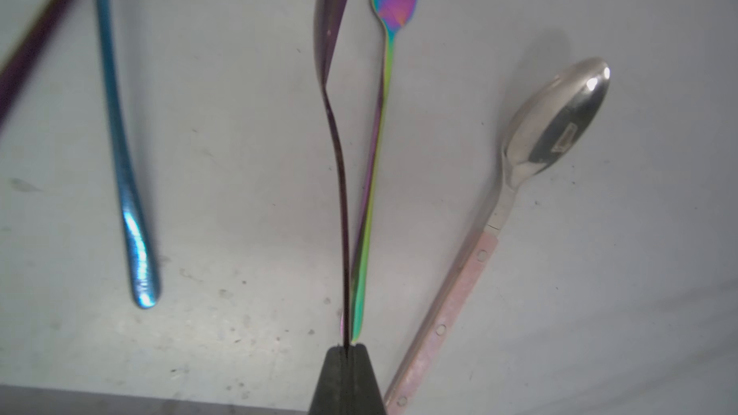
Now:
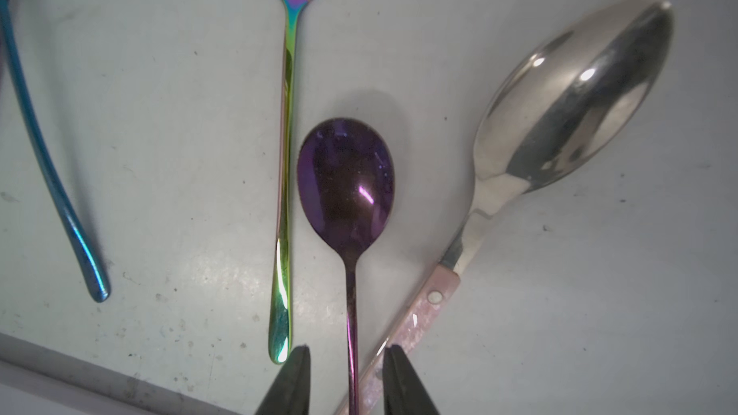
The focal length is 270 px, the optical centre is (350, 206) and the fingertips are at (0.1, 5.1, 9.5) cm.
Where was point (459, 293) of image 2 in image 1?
[496, 251]
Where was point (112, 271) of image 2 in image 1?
[166, 270]
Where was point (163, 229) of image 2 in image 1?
[239, 217]
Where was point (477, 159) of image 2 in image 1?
[509, 152]
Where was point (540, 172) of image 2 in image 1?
[550, 156]
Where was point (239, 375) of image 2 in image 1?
[303, 366]
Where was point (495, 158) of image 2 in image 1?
[521, 151]
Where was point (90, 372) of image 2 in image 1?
[108, 407]
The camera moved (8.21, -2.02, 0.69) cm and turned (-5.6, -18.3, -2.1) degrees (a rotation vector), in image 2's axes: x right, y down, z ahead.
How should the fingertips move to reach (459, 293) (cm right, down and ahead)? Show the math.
Match in image 1: (496, 251)
Lens distortion: small
Without the rotation = (496, 251) rotated by (5.6, 18.3, 2.1) degrees = (631, 241)
Shift in x = 631 − 459 = 172 px
Pixels from centre = 631 − 350 = 281 px
Depth = (focal length × move right − pixels from centre × move ahead) ÷ shift = (270 × 8.21 − 281 × 0.69) ÷ 172 = (2216.7 − 193.89) ÷ 172 = 2022.81 ÷ 172 = 11.8 cm
Right of the camera ≈ 4.8 cm
Down from the camera ≈ 3.6 cm
Offset = (right, down, depth) − fingertips = (4.8, 3.6, 11.8) − (0.1, 5.1, 9.5) = (4.7, -1.5, 2.3) cm
Is that point where the fingertips would close? no
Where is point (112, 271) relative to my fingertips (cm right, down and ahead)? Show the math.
Match in image 1: (166, 270)
Lens distortion: small
Without the rotation = (166, 270) rotated by (5.6, 18.3, 2.1) degrees = (273, 231)
Shift in x = 273 − 112 = 161 px
Pixels from centre = 273 − 350 = -77 px
Depth = (focal length × move right − pixels from centre × move ahead) ÷ shift = (270 × 8.21 − (-77) × 0.69) ÷ 161 = (2216.7 − (-53.13)) ÷ 161 = 2269.83 ÷ 161 = 14.1 cm
Right of the camera ≈ -12.5 cm
Down from the camera ≈ 3.2 cm
Offset = (right, down, depth) − fingertips = (-12.5, 3.2, 14.1) − (0.1, 5.1, 9.5) = (-12.6, -1.9, 4.6) cm
Is that point where the fingertips would close? no
